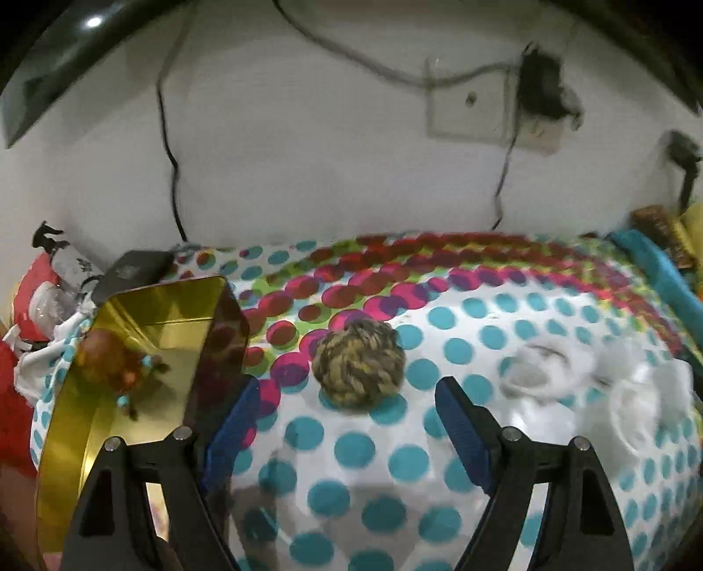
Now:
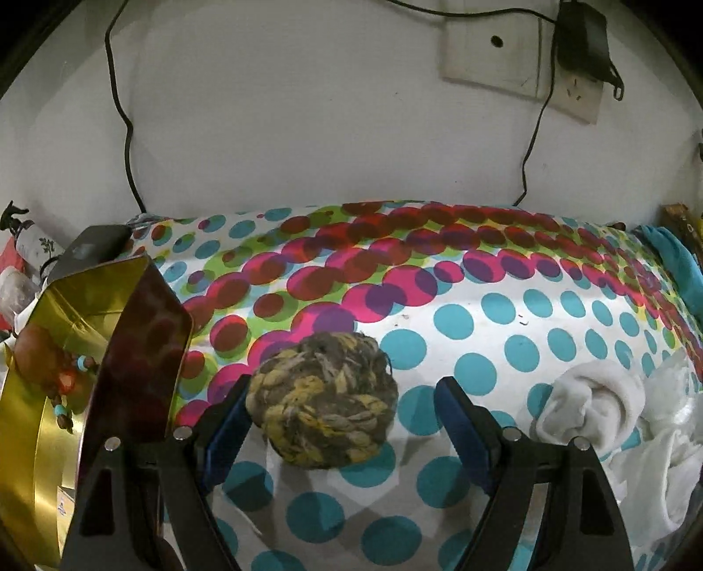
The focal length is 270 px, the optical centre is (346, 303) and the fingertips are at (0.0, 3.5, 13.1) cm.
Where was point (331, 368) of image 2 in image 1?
[367, 335]
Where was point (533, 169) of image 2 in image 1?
[506, 199]
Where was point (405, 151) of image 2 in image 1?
[402, 195]
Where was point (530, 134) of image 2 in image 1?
[501, 171]
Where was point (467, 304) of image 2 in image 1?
[451, 306]
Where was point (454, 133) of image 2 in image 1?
[440, 178]
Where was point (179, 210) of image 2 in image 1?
[219, 241]
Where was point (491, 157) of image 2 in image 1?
[470, 193]
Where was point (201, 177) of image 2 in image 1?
[241, 215]
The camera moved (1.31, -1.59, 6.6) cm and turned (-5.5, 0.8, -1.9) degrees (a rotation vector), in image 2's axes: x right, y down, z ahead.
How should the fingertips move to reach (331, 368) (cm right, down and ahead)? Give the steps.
Same point in image 1: (367, 335)
Lens distortion: small
With the camera's turn undone = (367, 335) rotated by (5.5, -0.8, 1.9) degrees = (362, 310)
Disparity in y = 310 - 368 = -58 px
Pixels from centre = 310 - 303 = 7 px
Depth = (focal length * move down - pixels from centre * move ahead) / disparity = (270 * (-1.59) - 7 * 6.6) / (-58) = (-429.3 - 46.2) / (-58) = -475.5 / (-58) = 8.2 cm
Right of the camera = (x - centre x) * depth / focal length = (331 - 346) * 8.2 / 270 = -0.5 cm
Down from the camera = (y - centre y) * depth / focal length = (368 - 303) * 8.2 / 270 = 2.0 cm
Offset = (right, down, depth) - fingertips = (-0.5, 2.0, 8.2) - (0.0, 3.5, 13.1) = (-0.5, -1.5, -4.9) cm
Between the fingers? no
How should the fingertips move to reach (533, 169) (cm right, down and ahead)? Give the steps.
Same point in image 1: (506, 199)
Lens distortion: too large to triangulate
Estimated depth: about 18.8 cm
Right of the camera: about 17.7 cm
Down from the camera: about -12.7 cm
Offset = (right, down, depth) - fingertips = (17.7, -12.7, 18.8) - (0.0, 3.5, 13.1) = (17.7, -16.2, 5.7) cm
Between the fingers? no
